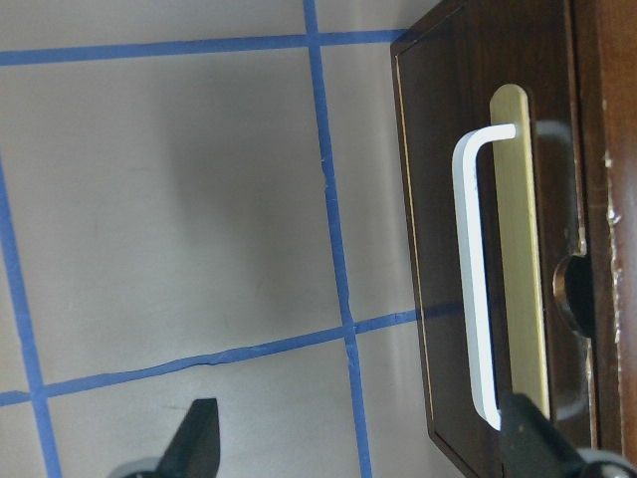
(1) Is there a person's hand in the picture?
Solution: No, none is visible.
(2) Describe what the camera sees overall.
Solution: The view looks down on a pale grey tiled floor with blue lines between the tiles. On the right is a dark brown piece of furniture with a white handle mounted on a yellowish strip. Dark gripper parts show along the bottom edge.
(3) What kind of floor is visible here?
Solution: It is a floor of pale grey tiles.
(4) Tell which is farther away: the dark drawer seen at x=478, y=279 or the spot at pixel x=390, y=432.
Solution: The spot at pixel x=390, y=432
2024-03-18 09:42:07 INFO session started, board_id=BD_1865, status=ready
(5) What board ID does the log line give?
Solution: BD_1865
